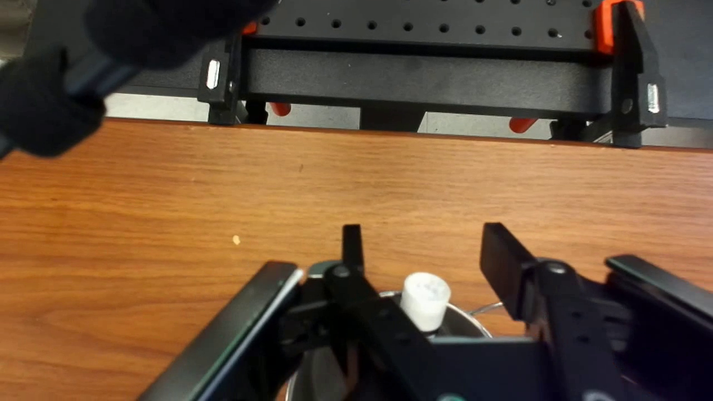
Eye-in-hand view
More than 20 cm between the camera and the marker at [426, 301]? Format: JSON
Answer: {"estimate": false}
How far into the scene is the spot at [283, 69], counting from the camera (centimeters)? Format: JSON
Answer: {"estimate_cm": 29.6}
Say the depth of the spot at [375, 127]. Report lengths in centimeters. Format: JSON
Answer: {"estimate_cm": 32.1}
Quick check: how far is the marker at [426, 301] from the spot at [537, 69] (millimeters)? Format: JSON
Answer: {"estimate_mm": 221}
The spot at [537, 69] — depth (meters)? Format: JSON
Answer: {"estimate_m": 0.296}
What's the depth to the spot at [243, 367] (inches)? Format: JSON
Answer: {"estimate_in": 3.5}
